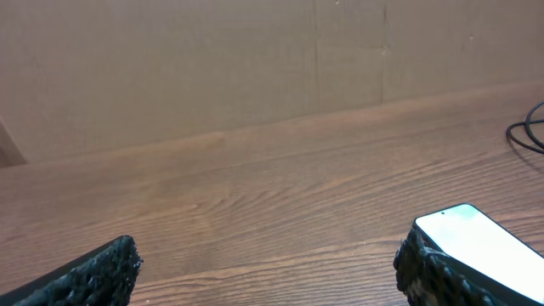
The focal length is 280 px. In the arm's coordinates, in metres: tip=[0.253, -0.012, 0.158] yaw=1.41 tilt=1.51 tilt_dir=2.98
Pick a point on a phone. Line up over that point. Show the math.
Phone: at (480, 246)
Spot straight below the gripper: below the picture
Gap right in the picture ≈ 0.186 m
Gap up in the picture ≈ 0.121 m
Picture right, in the arm's axes = (cos(yaw), sin(yaw)) = (cos(1.41), sin(1.41)) = (0.160, 0.987)
Picture up, in the arm's axes = (-sin(yaw), cos(yaw)) = (-0.987, 0.160)
Move = gap right × picture right + gap up × picture up = 0.186 × (0.160, 0.987) + 0.121 × (-0.987, 0.160) = (-0.090, 0.203) m
Target = tip + move = (0.253, -0.012) + (-0.090, 0.203) = (0.163, 0.191) m
Distance to move = √((-0.090)² + 0.203²) = 0.222 m
Already lined up (within 0.02 m)? 0.222 ≥ 0.02, so no
